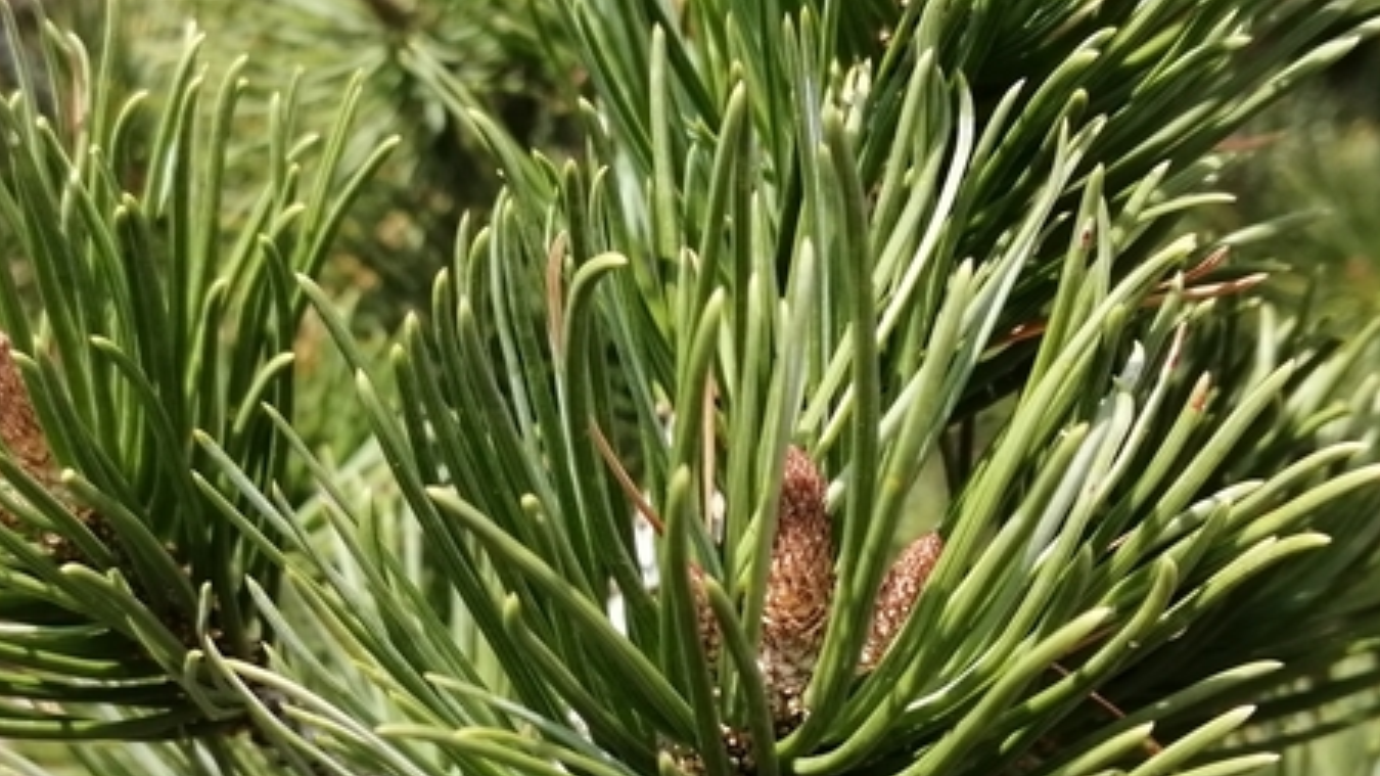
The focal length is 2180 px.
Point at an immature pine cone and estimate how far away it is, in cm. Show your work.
Position in the image: (795, 584)
Endpoints: (786, 713), (805, 455)
Size in pixels = sqrt((805 - 786)**2 + (713 - 455)**2) = 259 px
Actual size ~ 2.1 cm
Depth = focal length * actual size / size in pixels = 2180 * 2.1 / 259 = 17.7 cm
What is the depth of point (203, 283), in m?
0.21
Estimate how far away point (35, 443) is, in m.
0.20
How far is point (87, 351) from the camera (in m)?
0.19
